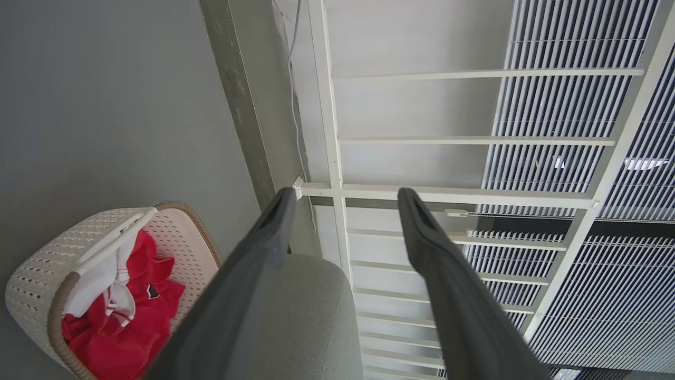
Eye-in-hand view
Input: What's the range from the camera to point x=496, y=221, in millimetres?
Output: 960 millimetres
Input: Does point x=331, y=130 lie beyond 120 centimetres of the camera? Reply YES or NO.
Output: NO
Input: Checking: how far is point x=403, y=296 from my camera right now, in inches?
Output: 46 inches
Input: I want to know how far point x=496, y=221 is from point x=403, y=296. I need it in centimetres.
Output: 52 centimetres
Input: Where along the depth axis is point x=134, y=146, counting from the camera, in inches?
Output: 17 inches
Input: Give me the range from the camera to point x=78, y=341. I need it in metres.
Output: 0.31 metres
